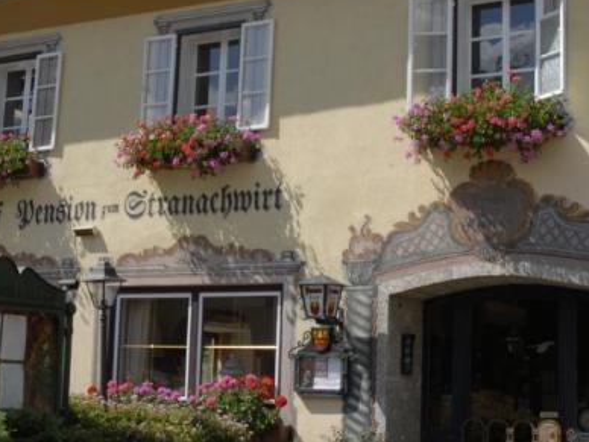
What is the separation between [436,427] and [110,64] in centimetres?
517

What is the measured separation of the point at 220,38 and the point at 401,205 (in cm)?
296

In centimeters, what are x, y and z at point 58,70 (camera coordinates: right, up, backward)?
(-257, 165, -1396)

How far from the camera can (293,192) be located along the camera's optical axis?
12230 millimetres

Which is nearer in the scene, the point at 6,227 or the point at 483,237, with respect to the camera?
the point at 483,237

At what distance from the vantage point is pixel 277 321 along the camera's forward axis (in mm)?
12255

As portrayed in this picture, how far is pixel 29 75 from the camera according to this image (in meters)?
14.4

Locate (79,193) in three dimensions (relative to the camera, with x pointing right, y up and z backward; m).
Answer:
(-2.27, 0.29, -13.59)

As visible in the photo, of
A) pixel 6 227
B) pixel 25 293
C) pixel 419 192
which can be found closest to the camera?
pixel 25 293

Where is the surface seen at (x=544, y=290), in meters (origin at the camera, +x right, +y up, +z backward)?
(2.24, -0.63, -11.39)

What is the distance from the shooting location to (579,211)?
10.6 m

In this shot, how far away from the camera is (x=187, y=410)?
32.0ft

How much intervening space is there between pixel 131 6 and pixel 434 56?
3.72m

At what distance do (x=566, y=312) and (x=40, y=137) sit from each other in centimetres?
615

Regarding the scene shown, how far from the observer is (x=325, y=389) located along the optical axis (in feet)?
38.3

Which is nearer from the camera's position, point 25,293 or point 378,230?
point 25,293

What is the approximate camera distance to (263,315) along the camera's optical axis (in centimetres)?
1240

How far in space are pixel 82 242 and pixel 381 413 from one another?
12.9 ft

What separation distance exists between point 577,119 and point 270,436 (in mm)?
4043

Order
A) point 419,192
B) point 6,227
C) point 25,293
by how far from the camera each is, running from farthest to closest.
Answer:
point 6,227, point 419,192, point 25,293

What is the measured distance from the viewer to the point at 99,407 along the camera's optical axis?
32.0 feet

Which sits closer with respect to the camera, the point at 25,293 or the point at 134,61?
the point at 25,293

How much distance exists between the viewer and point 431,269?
11249 mm
